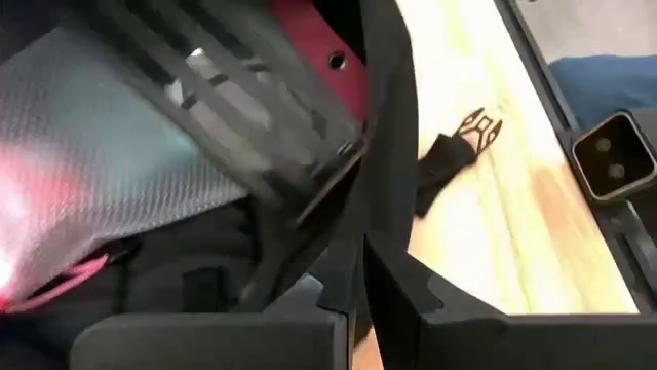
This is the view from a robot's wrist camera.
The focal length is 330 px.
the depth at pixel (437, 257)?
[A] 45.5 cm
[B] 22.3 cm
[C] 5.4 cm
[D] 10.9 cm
B
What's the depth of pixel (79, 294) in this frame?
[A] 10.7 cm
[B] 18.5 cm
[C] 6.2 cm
B
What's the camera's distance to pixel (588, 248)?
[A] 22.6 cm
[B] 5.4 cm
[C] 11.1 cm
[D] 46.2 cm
A
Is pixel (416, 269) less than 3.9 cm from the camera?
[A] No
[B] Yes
A
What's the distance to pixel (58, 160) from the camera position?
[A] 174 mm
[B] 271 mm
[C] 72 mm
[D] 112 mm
A
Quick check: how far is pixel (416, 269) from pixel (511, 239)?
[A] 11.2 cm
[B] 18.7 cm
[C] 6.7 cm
B
